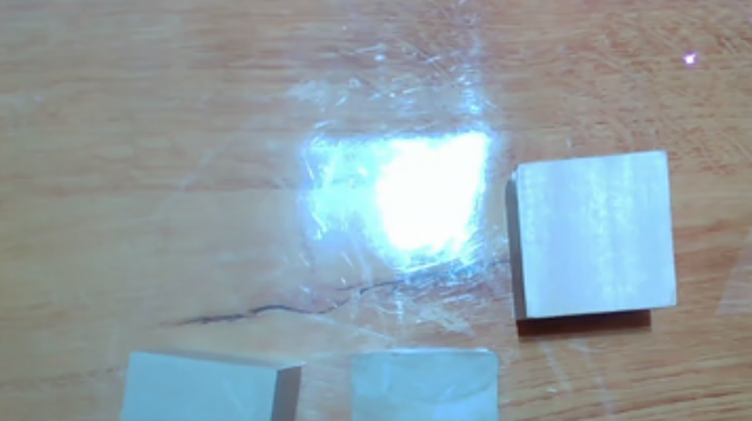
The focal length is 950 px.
The width of the angled block located at 588,203 is 62 mm.
Judging by eye, the angled block located at 588,203 is 368 mm from the camera.
